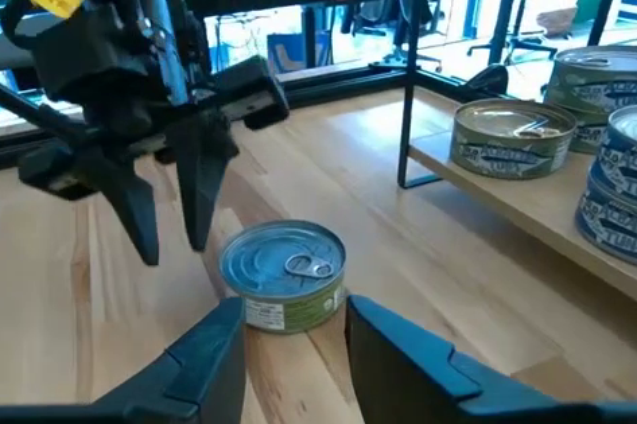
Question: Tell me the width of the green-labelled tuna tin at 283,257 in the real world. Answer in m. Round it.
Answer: Around 0.08 m, I'd say.

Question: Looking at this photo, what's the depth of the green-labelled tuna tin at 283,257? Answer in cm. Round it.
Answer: About 30 cm.

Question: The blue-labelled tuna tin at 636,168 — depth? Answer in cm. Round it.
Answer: Approximately 22 cm.

